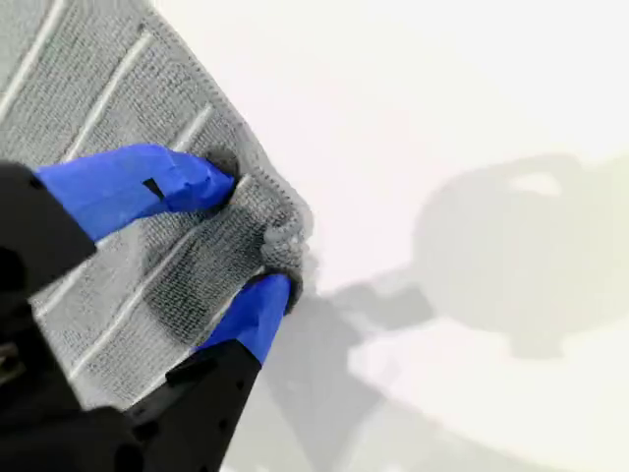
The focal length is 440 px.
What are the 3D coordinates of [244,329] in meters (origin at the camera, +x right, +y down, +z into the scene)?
(-0.018, 0.023, 0.107)

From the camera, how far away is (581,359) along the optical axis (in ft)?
0.43

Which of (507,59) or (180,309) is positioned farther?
(180,309)

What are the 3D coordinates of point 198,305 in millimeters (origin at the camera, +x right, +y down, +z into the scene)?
(-40, 24, 150)

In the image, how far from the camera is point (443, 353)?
0.14 metres

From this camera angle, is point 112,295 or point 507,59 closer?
point 507,59

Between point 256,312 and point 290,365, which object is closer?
point 256,312

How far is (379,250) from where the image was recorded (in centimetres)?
13.9

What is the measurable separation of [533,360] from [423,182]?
65mm

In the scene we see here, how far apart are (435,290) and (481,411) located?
44 mm

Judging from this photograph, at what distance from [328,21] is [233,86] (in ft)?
0.11

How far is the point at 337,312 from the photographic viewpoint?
0.15 meters

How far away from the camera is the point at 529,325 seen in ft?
0.44

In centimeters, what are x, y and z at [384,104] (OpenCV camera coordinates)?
(1.9, -3.7, 12.6)

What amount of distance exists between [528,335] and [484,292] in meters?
0.02

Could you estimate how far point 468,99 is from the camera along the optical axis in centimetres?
12.0

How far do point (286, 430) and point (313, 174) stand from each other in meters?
0.09

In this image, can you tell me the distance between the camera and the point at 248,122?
138mm

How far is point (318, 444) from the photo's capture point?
0.509 feet

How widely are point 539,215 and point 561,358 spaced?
4.5 centimetres

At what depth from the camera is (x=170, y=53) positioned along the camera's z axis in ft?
0.44
